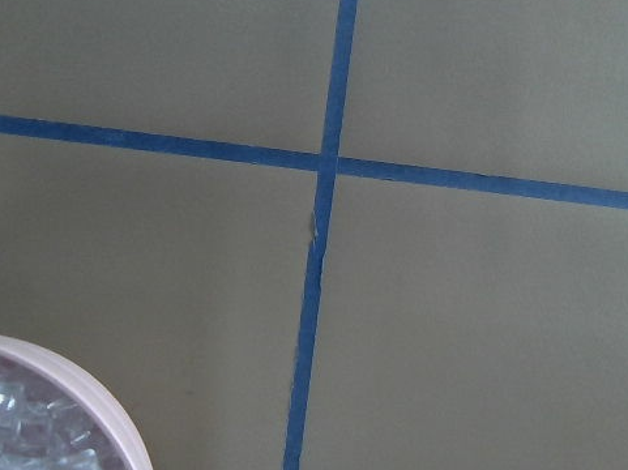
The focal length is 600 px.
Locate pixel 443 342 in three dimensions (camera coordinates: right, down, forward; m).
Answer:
(0.076, 0.063, 0.351)

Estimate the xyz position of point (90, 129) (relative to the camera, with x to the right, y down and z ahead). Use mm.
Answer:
(-126, -59, 343)

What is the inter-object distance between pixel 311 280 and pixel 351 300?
0.087 ft

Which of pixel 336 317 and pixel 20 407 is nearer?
pixel 20 407

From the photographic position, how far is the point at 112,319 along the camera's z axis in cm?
34.7

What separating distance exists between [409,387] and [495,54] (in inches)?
7.88

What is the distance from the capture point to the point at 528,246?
1.147 feet

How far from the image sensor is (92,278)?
1.134 ft

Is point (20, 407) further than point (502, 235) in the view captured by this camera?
No

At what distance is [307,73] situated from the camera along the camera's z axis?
0.344 m

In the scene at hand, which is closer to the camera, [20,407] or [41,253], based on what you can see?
[20,407]

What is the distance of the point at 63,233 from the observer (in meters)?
0.345

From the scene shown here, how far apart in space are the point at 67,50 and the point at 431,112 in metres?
0.209

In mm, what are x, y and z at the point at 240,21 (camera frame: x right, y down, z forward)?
(-41, -121, 343)

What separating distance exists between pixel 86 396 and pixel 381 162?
7.70 inches

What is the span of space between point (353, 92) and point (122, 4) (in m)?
0.139

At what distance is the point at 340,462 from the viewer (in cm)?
35.2

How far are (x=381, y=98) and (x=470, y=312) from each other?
0.442 feet

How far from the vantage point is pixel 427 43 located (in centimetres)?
34.4

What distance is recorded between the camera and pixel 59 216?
344mm

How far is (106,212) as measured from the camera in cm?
34.5
